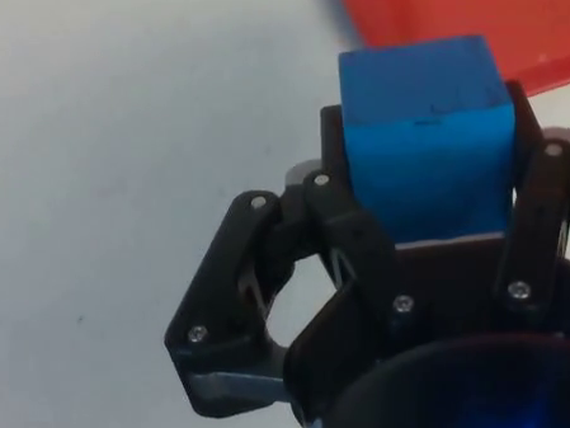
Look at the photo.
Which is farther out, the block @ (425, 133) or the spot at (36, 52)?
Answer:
The spot at (36, 52)
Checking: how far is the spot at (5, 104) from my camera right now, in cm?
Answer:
42cm
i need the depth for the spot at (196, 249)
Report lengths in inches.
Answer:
19in
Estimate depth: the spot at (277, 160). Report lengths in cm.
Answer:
44cm
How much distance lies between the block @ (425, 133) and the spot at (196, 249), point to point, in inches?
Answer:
12in
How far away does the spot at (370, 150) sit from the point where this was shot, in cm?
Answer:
19cm
